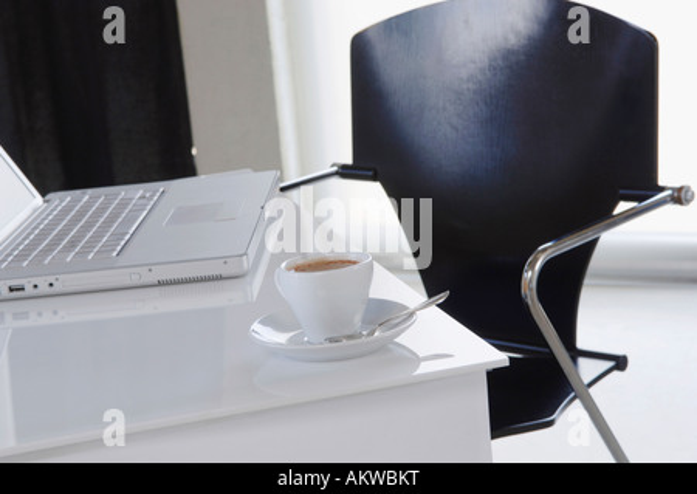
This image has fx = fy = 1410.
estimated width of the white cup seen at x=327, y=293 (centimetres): 7.7
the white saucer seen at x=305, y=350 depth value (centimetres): 121.9
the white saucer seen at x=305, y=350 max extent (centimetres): 14.7
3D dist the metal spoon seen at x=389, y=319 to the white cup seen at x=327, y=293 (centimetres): 6.8
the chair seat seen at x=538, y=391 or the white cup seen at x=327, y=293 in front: white cup
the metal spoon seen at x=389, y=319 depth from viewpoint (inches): 50.7
